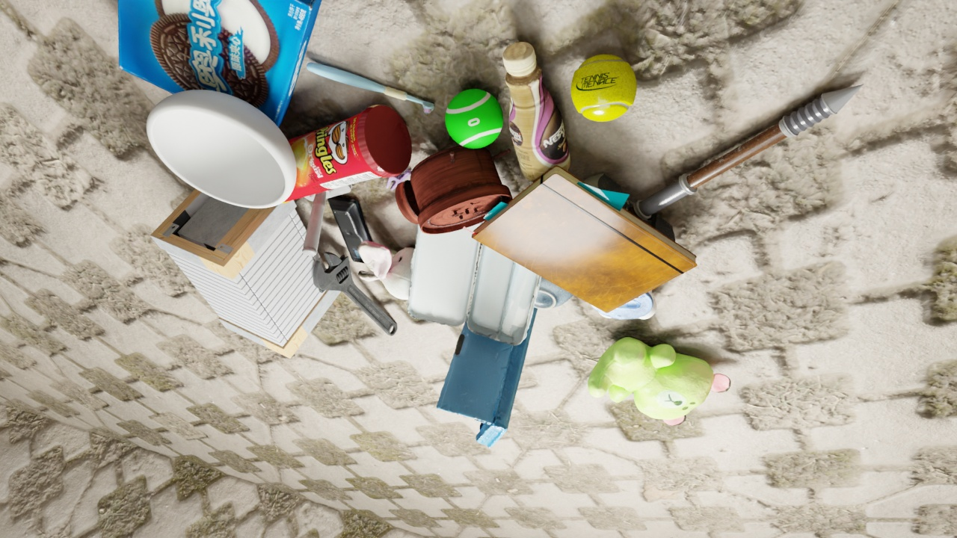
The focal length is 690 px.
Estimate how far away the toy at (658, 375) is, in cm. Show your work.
Opposite edges: (610, 345), (727, 390)
Actual size parallel to the image plane ≈ 20.3 cm
Apparent size = √((727 - 610)² + (390 - 345)²) = 125 px
Depth = focal length × actual size / apparent size = 690 × 20.3 / 125 = 112.1 cm
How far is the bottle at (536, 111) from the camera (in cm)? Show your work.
Opposite edges: (512, 43), (548, 169)
Actual size parallel to the image plane ≈ 14.3 cm
Apparent size = √((548 - 512)² + (169 - 43)²) = 131 px
Depth = focal length × actual size / apparent size = 690 × 14.3 / 131 = 75.3 cm
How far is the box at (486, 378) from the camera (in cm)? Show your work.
Opposite edges: (533, 311), (495, 441)
Actual size parallel to the image plane ≈ 21.1 cm
Apparent size = √((533 - 495)² + (441 - 311)²) = 135 px
Depth = focal length × actual size / apparent size = 690 × 21.1 / 135 = 107.8 cm
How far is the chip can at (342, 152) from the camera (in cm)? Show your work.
Opposite edges: (295, 161), (410, 134)
Actual size parallel to the image plane ≈ 15.0 cm
Apparent size = √((410 - 295)² + (161 - 134)²) = 118 px
Depth = focal length × actual size / apparent size = 690 × 15.0 / 118 = 87.7 cm
